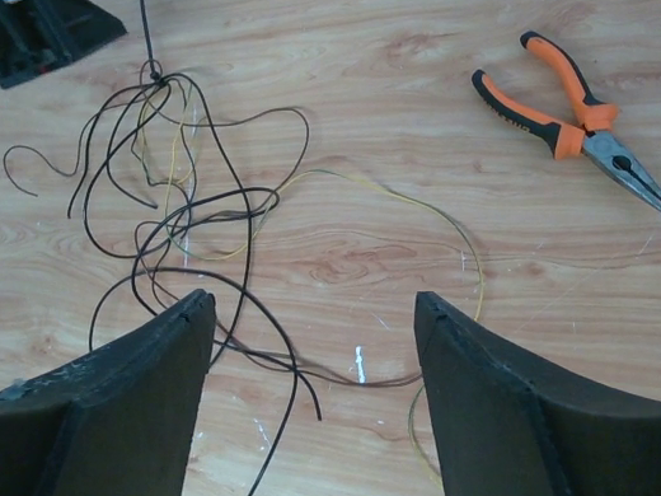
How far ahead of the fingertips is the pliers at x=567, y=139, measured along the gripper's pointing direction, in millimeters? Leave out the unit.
173
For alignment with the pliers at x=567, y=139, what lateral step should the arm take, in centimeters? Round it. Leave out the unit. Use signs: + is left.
-17
